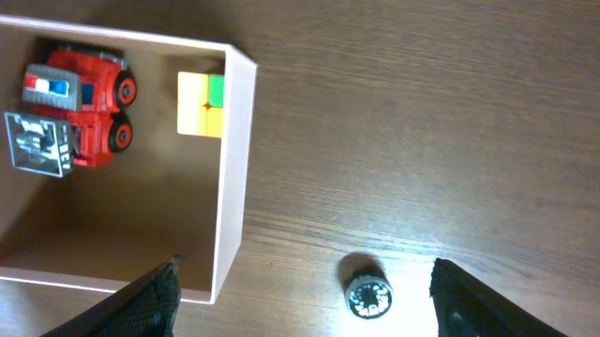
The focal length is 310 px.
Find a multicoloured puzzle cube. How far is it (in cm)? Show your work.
Position in the image: (201, 92)
Endpoints: (199, 134), (201, 74)
Size in pixels = √((201 - 199)² + (134 - 74)²) = 60 px
Actual size ≈ 4.9 cm
Distance = focal length × actual size / size in pixels = 310 × 4.9 / 60 = 25.3 cm
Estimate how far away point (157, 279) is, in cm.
8.3
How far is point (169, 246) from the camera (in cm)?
30.8
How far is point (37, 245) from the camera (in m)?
0.273
